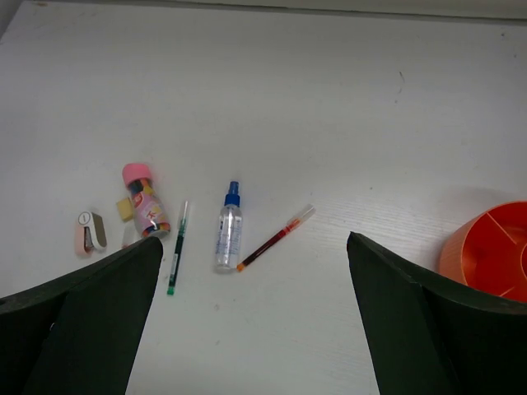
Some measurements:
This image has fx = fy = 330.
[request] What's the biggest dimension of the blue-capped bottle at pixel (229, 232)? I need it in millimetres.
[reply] Looks like 129 mm.
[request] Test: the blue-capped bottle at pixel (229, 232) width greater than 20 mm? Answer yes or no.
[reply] Yes.
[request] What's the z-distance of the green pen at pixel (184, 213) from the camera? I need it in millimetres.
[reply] Somewhere near 503 mm.
